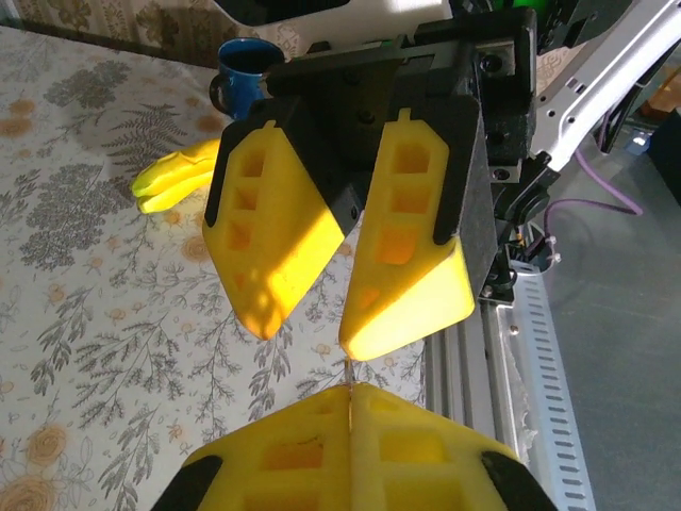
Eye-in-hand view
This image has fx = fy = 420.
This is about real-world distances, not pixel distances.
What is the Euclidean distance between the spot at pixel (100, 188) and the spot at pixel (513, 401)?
51.4 centimeters
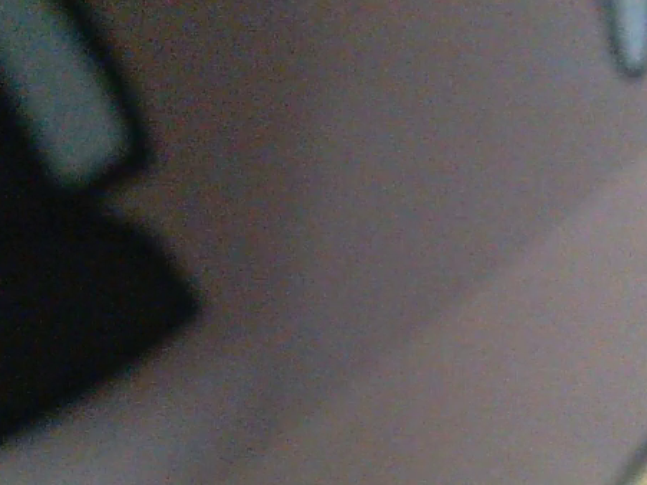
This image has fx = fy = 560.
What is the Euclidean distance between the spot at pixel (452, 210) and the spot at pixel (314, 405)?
6.1 centimeters
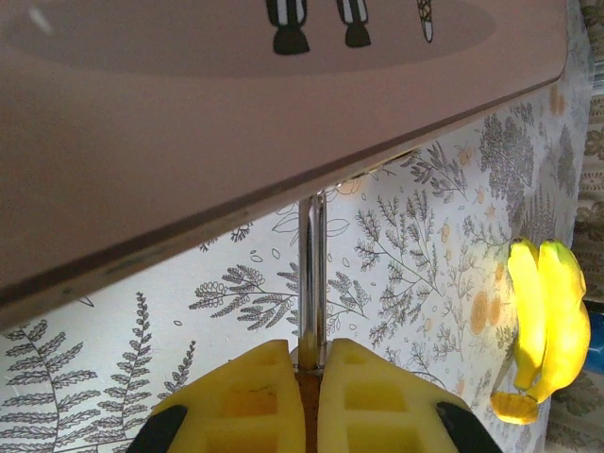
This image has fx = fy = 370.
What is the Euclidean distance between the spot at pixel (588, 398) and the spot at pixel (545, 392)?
31.1 centimeters
